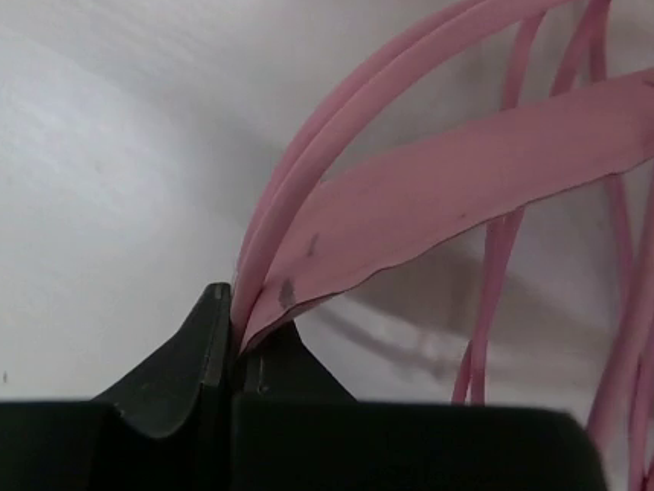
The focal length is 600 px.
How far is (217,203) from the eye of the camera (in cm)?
18.1

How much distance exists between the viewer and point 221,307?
126 millimetres

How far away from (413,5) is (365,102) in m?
0.063

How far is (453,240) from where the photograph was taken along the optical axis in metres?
0.186

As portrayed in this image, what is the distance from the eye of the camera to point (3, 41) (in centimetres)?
15.9

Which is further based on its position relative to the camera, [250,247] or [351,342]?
[351,342]

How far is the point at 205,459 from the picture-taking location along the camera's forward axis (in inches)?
2.95

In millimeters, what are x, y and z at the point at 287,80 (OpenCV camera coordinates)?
(-11, -46, 165)

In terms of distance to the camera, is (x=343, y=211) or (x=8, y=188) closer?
(x=343, y=211)

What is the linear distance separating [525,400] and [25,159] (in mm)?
184

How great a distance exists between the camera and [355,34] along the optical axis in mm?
159

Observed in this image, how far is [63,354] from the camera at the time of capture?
0.684ft

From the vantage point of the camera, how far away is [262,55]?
16.2cm

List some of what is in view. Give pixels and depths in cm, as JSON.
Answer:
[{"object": "flat pink headband", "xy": [470, 177], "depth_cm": 10.9}]

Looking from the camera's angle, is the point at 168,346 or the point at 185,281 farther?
the point at 185,281

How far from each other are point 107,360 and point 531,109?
16.4cm

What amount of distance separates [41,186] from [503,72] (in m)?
0.140

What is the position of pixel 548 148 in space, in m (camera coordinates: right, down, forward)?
(0.039, -0.017, 0.109)
